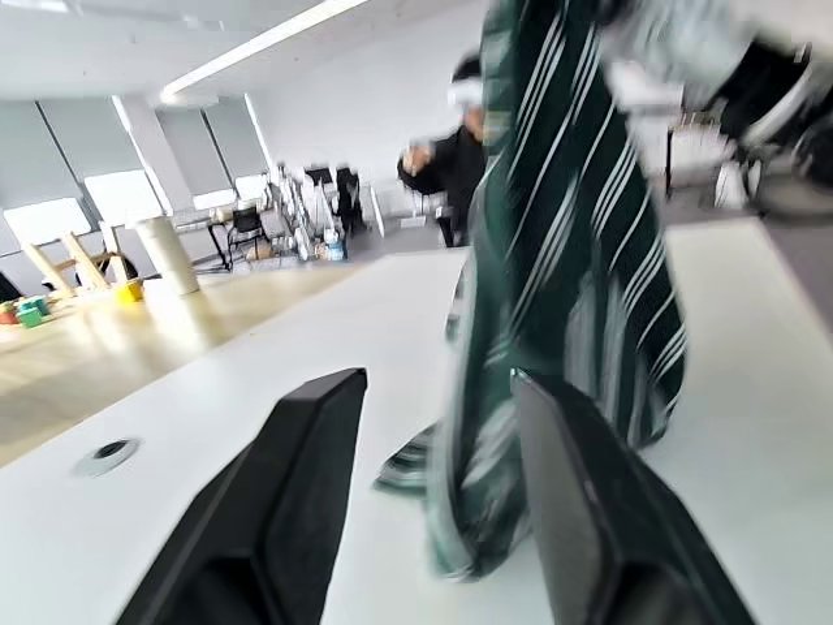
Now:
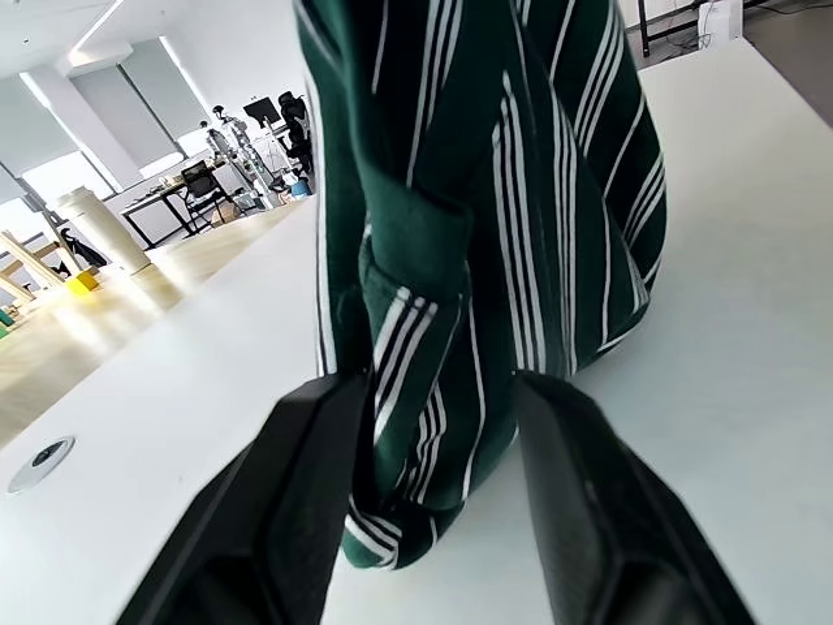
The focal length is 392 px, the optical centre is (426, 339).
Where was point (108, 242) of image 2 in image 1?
[168, 265]
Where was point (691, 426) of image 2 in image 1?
hidden
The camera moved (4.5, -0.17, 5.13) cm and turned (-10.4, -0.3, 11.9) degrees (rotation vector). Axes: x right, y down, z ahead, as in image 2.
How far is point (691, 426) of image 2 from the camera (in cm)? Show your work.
Match in image 1: hidden, so can't triangulate
Depth ≈ 15.0 cm
